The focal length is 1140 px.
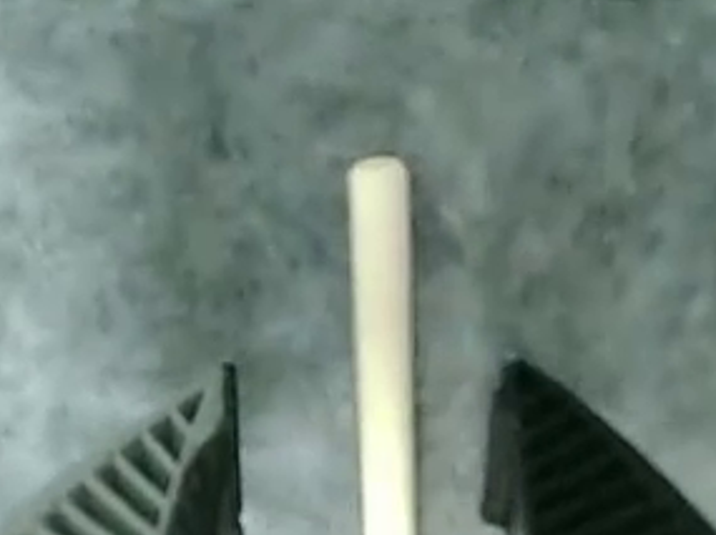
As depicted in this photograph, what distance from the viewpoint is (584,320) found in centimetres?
13.9

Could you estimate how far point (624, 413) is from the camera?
14.4 cm

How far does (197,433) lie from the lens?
0.379ft

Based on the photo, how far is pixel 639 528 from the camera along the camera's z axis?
0.110 metres

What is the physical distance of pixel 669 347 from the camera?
14.1 cm

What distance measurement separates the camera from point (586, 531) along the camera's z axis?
11.0cm

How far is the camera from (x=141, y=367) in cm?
14.3

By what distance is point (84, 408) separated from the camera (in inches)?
5.74

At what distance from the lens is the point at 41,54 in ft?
0.418
